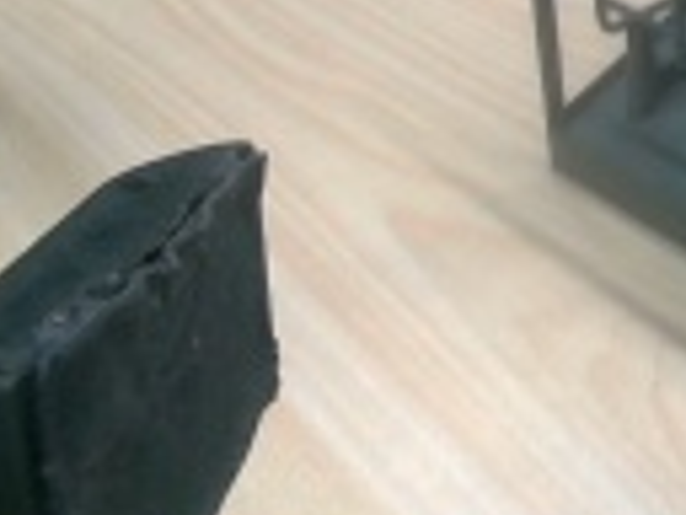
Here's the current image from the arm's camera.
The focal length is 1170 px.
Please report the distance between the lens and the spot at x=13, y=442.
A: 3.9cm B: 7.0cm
B
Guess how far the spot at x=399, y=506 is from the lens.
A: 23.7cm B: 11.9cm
A
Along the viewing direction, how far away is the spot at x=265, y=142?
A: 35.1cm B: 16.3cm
A
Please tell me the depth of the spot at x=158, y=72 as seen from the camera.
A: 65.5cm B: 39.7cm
B
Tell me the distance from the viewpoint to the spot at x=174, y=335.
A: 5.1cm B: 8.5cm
B
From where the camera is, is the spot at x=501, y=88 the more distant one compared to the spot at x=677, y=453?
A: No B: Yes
B
